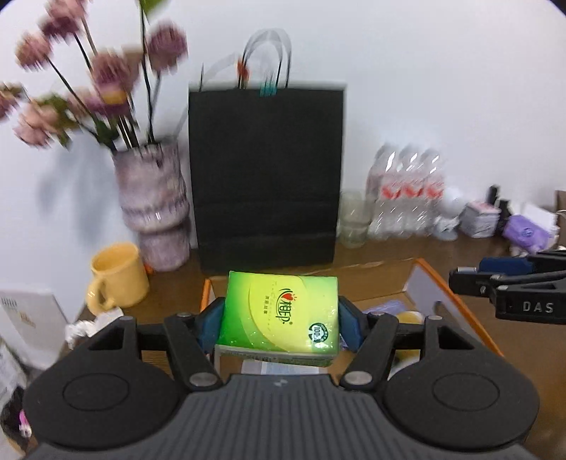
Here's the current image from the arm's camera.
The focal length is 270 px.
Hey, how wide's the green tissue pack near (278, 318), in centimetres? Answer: 5.8 cm
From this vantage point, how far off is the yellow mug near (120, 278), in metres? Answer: 0.359 m
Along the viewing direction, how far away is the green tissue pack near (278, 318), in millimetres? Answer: 127 mm
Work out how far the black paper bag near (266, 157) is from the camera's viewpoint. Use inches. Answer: 16.0 in
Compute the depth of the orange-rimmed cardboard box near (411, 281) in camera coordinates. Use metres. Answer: 0.394 m
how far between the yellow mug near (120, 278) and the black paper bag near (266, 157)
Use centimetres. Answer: 30.2 cm
